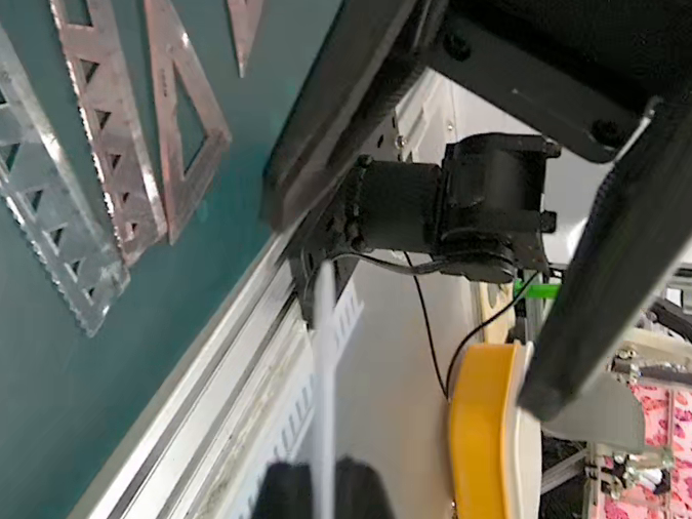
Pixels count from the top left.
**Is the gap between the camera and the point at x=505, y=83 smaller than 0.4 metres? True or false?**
true

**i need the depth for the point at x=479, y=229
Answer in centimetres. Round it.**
~47 centimetres

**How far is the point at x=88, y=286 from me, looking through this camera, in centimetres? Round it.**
~28 centimetres

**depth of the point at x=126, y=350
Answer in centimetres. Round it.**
~31 centimetres

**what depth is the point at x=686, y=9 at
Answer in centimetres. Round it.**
~13 centimetres

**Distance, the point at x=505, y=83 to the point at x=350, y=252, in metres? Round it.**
~0.35 metres

